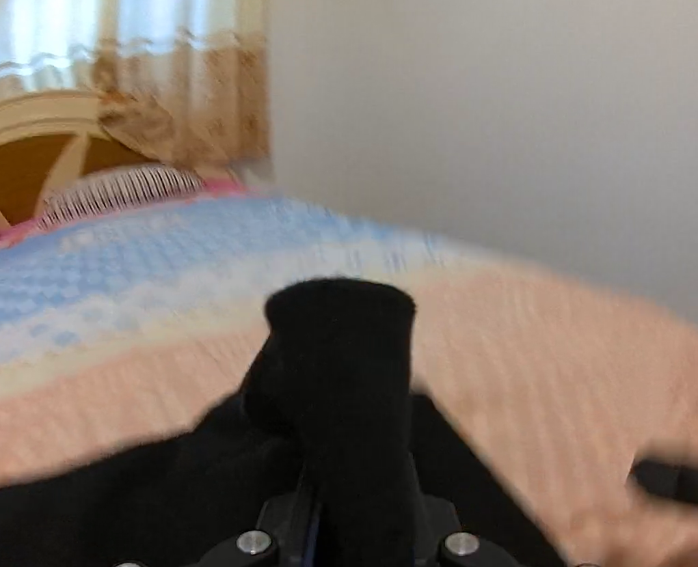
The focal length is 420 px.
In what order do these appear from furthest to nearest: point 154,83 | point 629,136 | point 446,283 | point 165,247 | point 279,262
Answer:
point 154,83 → point 629,136 → point 165,247 → point 279,262 → point 446,283

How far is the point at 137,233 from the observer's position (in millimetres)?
880

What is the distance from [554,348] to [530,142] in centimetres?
104.8

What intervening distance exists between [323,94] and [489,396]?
1.76 meters

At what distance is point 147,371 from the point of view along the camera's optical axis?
1.091 feet

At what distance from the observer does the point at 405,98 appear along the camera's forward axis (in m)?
1.48

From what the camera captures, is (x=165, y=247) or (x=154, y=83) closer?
(x=165, y=247)

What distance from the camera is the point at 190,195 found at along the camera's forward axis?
137.5 cm

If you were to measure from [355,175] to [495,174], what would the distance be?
0.64 m

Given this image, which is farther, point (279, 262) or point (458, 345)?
point (279, 262)

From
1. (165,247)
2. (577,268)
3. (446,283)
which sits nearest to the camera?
(446,283)

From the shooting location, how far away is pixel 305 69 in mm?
1794

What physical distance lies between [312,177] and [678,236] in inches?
60.03

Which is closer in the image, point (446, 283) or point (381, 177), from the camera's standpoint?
point (446, 283)

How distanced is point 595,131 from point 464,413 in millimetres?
1138

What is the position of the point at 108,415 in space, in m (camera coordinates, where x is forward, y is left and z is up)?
(0.268, 0.183, -0.091)

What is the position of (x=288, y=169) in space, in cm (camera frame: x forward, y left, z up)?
(198.5, 28.9, 55.9)

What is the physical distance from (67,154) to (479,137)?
1521 millimetres

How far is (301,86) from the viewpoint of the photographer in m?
1.83

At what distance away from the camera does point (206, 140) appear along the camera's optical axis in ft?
5.45

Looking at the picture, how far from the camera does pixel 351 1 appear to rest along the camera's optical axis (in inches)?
59.00

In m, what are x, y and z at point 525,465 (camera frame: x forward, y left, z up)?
(0.213, -0.104, -0.103)

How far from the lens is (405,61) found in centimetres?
142.2
